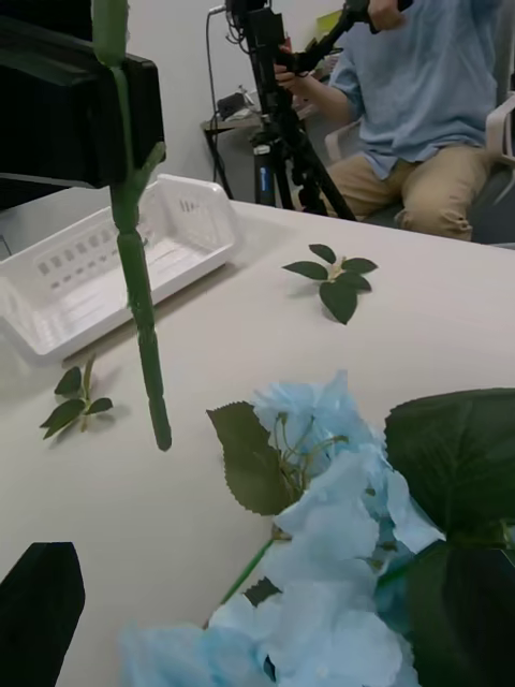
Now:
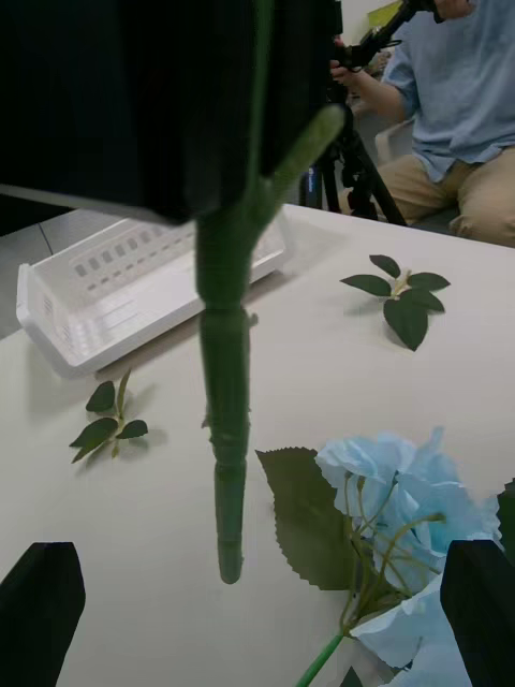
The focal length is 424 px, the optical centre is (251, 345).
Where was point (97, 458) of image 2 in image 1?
[67, 434]
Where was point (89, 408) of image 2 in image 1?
[57, 392]
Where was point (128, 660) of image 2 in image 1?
[101, 588]
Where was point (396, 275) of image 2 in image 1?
[332, 261]
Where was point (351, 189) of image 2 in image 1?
[301, 187]
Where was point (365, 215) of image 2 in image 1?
[315, 211]
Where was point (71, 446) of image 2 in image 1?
[41, 426]
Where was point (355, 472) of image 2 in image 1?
[280, 411]
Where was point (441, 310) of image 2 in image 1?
[369, 290]
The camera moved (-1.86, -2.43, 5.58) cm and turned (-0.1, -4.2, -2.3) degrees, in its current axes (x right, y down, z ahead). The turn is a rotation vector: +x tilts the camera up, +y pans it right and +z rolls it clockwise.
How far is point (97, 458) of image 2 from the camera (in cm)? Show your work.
Match in image 1: (67, 434)
Lens distortion: small
With the camera's turn undone = (67, 434) rotated by (0.1, 4.2, 2.3) degrees = (100, 424)
Disparity in y = 424 - 458 = -34 px
Pixels from centre = 424 - 345 = 79 px
Depth = (focal length * move down - pixels from centre * move ahead) / disparity = (424 * (-2.43) - 79 * 5.58) / (-34) = (-1030.32 - 440.82) / (-34) = -1471.14 / (-34) = 43.3 cm
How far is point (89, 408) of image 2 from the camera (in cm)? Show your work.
Match in image 1: (57, 392)
Lens distortion: small
With the camera's turn undone = (57, 392) rotated by (0.1, 4.2, 2.3) degrees = (92, 383)
Disparity in y = 383 - 408 = -25 px
Pixels from centre = 383 - 345 = 38 px
Depth = (focal length * move down - pixels from centre * move ahead) / disparity = (424 * (-2.43) - 38 * 5.58) / (-25) = (-1030.32 - 212.04) / (-25) = -1242.36 / (-25) = 49.7 cm
